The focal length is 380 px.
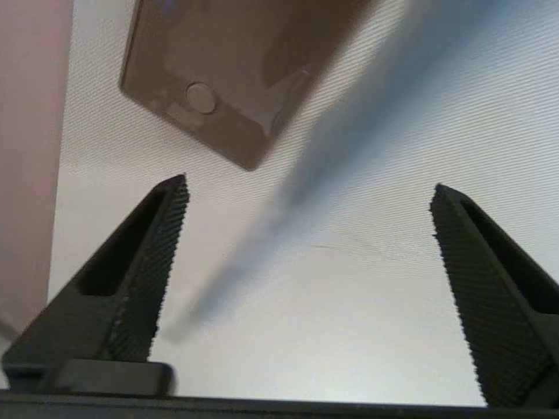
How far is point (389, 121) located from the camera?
0.543 ft

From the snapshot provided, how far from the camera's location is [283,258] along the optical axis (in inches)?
9.78

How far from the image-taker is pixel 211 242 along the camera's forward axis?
0.856 ft

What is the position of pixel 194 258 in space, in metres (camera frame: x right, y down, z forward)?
(-0.063, 0.037, 0.279)

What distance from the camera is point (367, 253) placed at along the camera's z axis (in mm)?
222

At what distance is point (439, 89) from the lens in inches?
5.92

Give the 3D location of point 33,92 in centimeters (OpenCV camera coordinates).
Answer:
(-20.8, -9.9, 31.4)

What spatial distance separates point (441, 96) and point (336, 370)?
0.845ft

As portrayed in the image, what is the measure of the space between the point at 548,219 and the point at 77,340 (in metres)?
0.195

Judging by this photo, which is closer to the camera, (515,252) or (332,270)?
(515,252)

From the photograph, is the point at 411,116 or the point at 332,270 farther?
the point at 332,270

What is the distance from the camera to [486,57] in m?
0.138

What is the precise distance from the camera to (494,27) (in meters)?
0.132

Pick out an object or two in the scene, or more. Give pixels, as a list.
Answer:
- lock plate (227, 76)

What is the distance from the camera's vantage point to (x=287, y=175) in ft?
0.665

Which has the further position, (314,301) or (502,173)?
(314,301)

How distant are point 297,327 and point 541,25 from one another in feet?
0.803

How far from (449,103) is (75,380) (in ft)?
0.509
